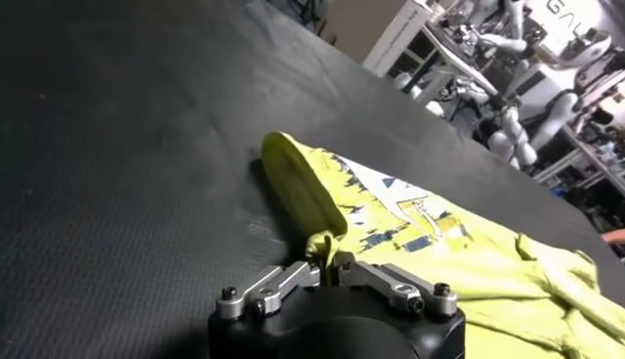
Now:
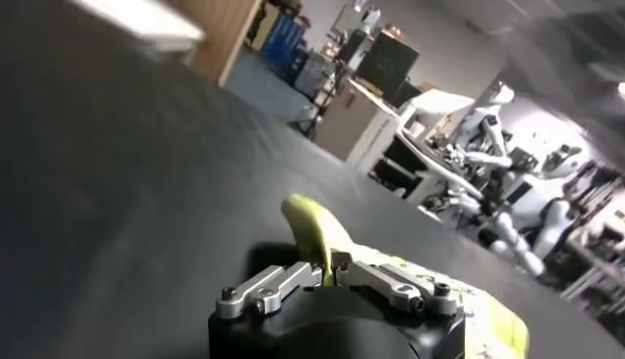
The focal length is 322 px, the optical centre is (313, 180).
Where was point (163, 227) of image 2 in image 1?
[248, 178]
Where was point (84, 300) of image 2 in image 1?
[220, 274]
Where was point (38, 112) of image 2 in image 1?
[73, 30]
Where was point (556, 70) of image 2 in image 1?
out of view
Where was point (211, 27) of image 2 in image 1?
out of view
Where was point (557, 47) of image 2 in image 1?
out of view
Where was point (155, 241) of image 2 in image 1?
[248, 196]
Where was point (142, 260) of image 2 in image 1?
[245, 221]
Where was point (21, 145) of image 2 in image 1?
[83, 88]
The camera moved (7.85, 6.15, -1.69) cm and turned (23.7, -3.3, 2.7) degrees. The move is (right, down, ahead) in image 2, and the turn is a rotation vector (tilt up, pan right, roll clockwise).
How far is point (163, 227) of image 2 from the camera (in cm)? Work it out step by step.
Match in image 1: (248, 178)
Lens distortion: small
With the camera's turn undone = (248, 178) rotated by (-23.7, 3.3, -2.7) degrees = (266, 321)
Shift in x = 266 - 163 = 103 px
Pixels from centre = 266 - 313 = -47 px
Depth = (focal length × move right - pixels from centre × move ahead) / shift = (322 × 7.85 - (-47) × (-1.69)) / 103 = (2527.7 - 79.43) / 103 = 2448.27 / 103 = 23.8 cm
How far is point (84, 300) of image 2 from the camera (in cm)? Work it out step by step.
Match in image 1: (220, 274)
Lens distortion: small
With the camera's turn undone = (220, 274) rotated by (-23.7, 3.3, -2.7) degrees = (228, 452)
Shift in y = 452 - 300 = 152 px
Pixels from centre = 452 - 180 = 272 px
Depth = (focal length × move down - pixels from centre × move ahead) / shift = (322 × 6.15 - 272 × (-1.69)) / 152 = (1980.3 - (-459.68)) / 152 = 2439.98 / 152 = 16.1 cm
